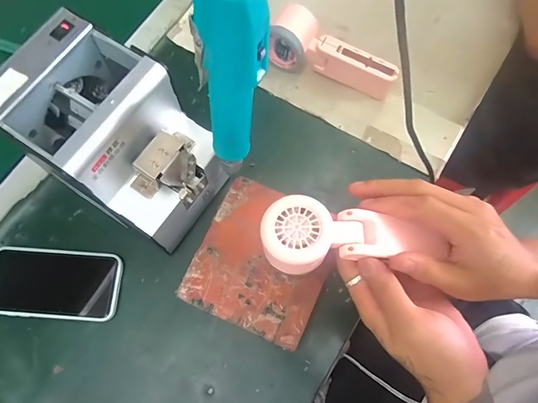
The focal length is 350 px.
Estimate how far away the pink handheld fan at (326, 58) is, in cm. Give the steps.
Opposite edges: (271, 23), (385, 97)
Actual size ≈ 16.8 cm
Size in the image = √((385 − 271)² + (97 − 23)²) = 136 px
Distance from the camera = focal length × actual size / size in the image = 350 × 16.8 / 136 = 43.2 cm
